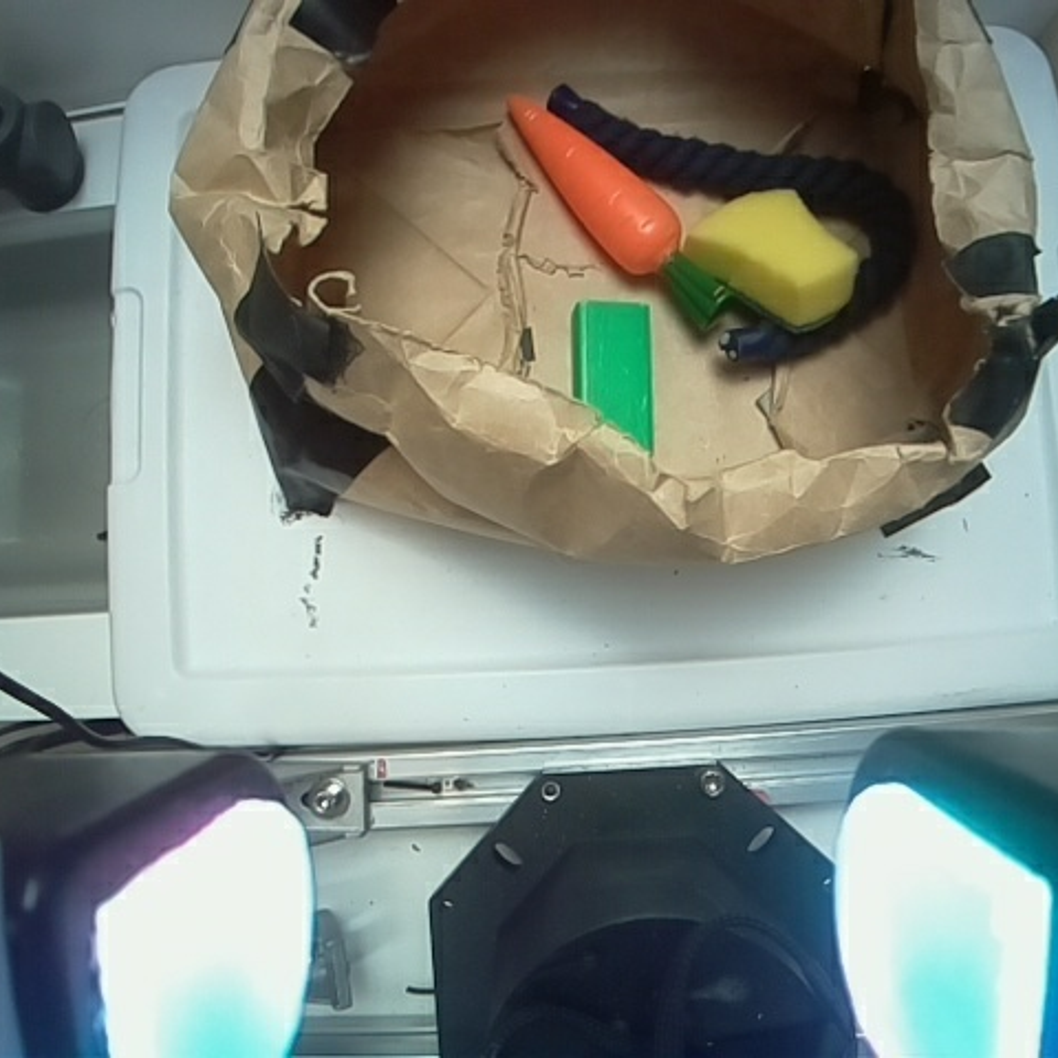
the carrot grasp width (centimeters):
3
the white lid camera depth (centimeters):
29
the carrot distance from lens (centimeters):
28
